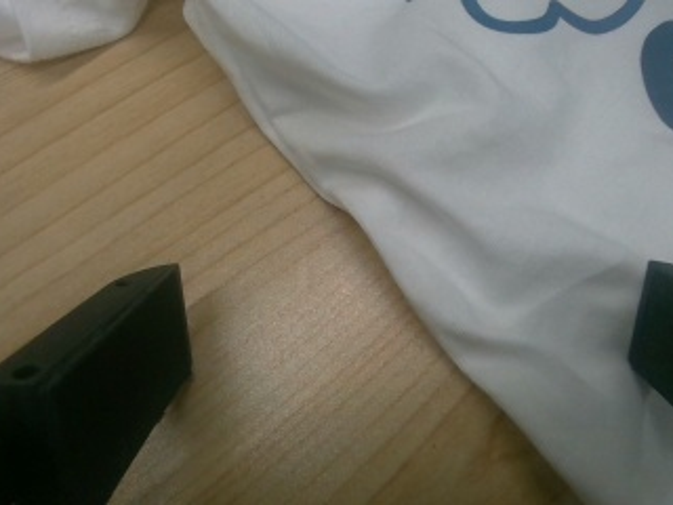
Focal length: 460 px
Input: Distance of the point at 112,438 from the lens? Measure in inches. Leave out the unit.
Output: 2.5
Input: camera to the point at 173,426 distance pls
Measure in inches. Leave out the unit.
Output: 3.8
Input: I need to know: is the point at 345,41 over 3.7 in from the camera? Write 1 for yes and 0 for no.
Output: 1
Input: Please compute the straight-line distance between the point at 669,45 and the point at 196,24. Measure in inches. Leave out the unit.
Output: 5.2
